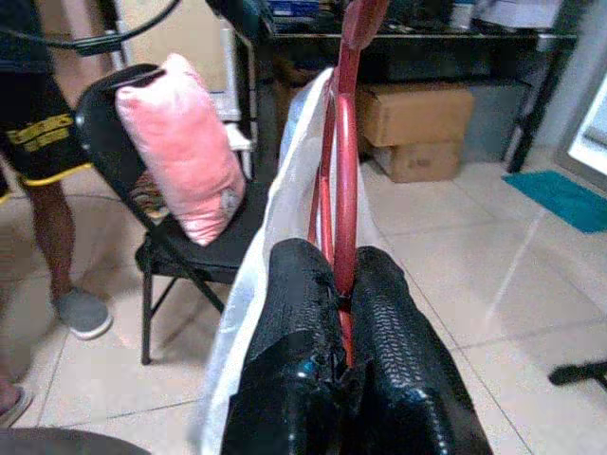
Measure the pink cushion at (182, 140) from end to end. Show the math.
True span: about 33.8 cm
Opposite edges: (151, 82), (227, 222)
Span in the image = sqrt((227 - 151)^2 + (222 - 82)^2) = 159 px
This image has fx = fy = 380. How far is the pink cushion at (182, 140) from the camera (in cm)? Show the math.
Distance from the camera = focal length * true span / span in the image = 380 * 33.8 / 159 = 80.8 cm
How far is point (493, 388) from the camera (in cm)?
96.7
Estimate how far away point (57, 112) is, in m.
0.861
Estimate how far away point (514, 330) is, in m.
1.118
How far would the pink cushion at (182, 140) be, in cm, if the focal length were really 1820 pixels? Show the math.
Distance from the camera = focal length * true span / span in the image = 1820 * 33.8 / 159 = 386.9 cm
